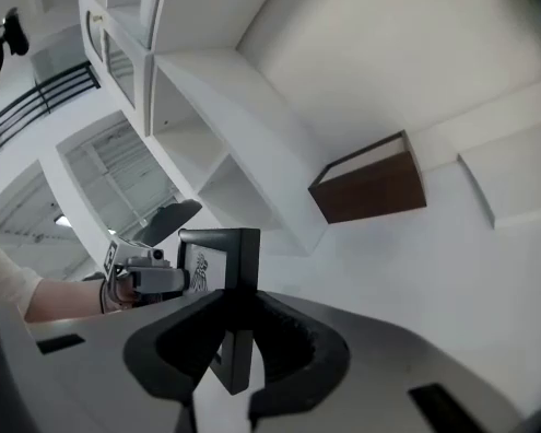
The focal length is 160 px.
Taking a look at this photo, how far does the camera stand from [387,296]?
6.65 inches

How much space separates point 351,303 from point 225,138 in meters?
0.304

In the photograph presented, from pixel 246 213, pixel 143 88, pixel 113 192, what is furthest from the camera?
pixel 113 192

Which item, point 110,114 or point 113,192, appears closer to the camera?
point 110,114

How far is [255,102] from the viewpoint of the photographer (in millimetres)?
310

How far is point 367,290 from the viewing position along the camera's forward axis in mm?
193

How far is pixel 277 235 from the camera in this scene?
18.99 inches

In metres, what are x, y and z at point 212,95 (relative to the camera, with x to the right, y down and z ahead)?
(-0.100, -0.224, 0.249)

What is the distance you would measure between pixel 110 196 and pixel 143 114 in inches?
135.89

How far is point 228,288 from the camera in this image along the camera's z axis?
0.326 ft

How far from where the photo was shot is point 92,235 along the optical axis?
867mm

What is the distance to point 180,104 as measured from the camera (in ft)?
1.225

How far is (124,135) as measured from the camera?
1.636m

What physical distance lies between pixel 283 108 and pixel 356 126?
17.6 cm

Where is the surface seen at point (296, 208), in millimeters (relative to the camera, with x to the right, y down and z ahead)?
(51, -16, 324)

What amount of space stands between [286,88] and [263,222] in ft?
1.398

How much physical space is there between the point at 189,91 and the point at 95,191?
3231 millimetres

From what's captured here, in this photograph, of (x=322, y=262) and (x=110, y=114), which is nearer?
(x=322, y=262)

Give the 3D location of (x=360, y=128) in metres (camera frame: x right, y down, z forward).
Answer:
(0.208, -0.193, 0.332)

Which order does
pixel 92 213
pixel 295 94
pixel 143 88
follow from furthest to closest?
1. pixel 92 213
2. pixel 295 94
3. pixel 143 88

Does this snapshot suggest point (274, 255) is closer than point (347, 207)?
No

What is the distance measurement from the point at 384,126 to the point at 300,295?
37.1 cm

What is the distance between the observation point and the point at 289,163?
0.332 m
